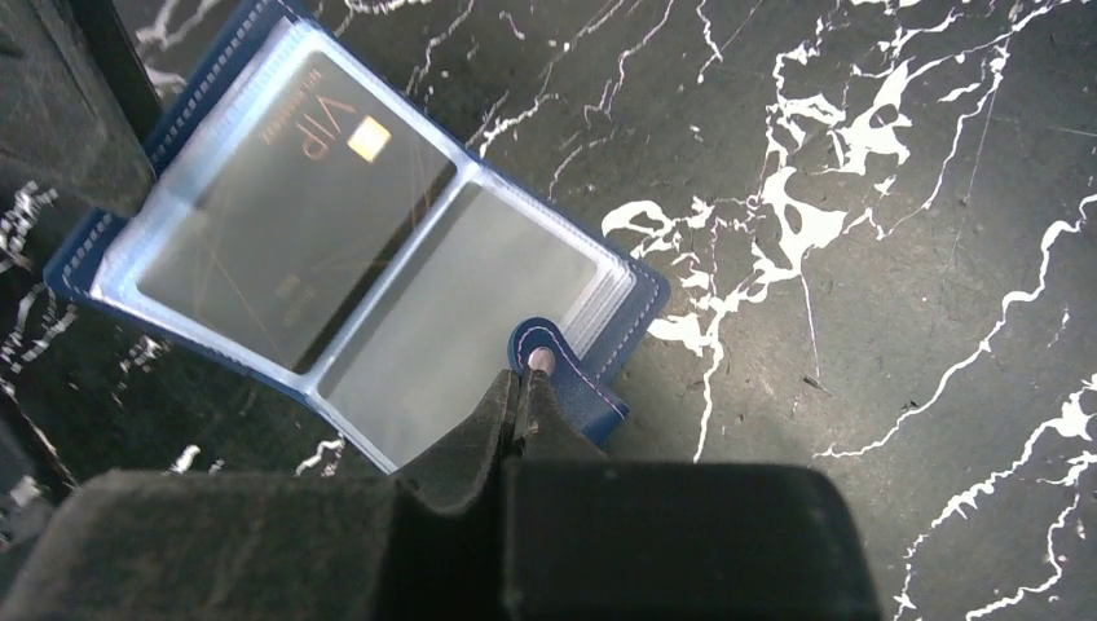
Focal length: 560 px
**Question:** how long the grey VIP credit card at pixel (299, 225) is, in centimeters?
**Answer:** Around 8.3 cm, longest side.

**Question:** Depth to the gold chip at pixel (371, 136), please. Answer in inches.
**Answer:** That's 6.7 in.

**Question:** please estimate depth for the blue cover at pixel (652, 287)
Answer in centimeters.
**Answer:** 17.7 cm or so.

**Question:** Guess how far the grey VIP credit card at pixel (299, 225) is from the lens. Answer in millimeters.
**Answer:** Roughly 167 mm from the viewpoint.

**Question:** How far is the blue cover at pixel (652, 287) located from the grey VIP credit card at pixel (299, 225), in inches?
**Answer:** About 4.3 in apart.

